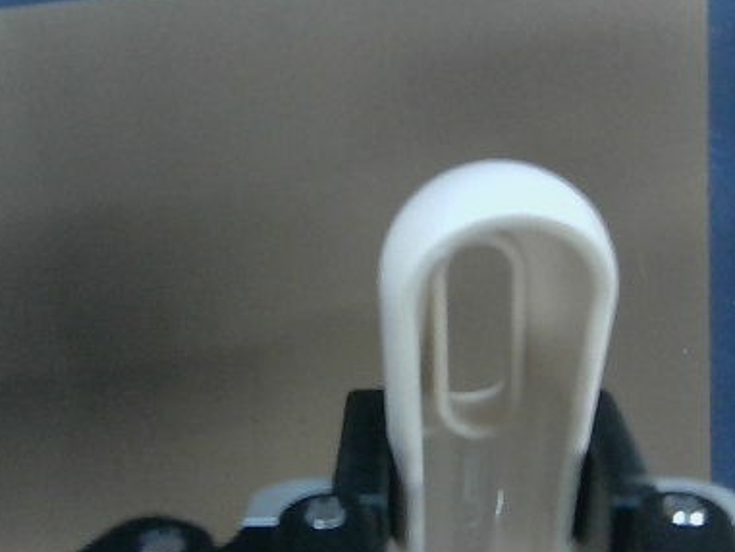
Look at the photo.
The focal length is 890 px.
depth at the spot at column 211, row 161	21 centimeters
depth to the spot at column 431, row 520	16 centimeters
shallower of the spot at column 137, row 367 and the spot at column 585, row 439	the spot at column 585, row 439
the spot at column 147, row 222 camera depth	22 centimeters
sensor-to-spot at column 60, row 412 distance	23 centimeters
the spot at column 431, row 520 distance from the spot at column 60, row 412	11 centimeters
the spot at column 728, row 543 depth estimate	10 centimeters
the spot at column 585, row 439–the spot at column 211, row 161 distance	12 centimeters
